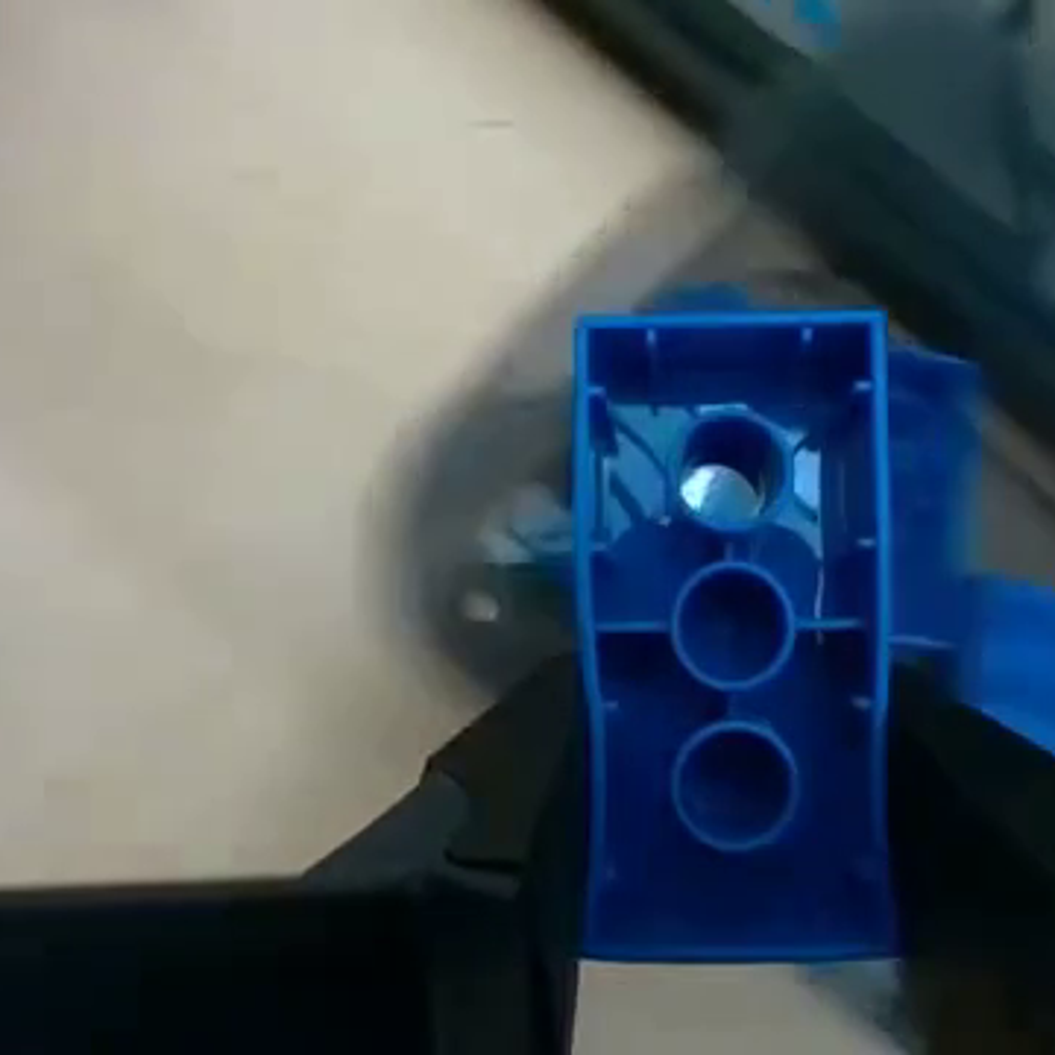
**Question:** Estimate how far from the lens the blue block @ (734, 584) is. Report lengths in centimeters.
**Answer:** 9.9 centimeters

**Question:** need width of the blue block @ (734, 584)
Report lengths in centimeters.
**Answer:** 3.1 centimeters

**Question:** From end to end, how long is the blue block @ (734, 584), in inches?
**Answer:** 2.6 inches

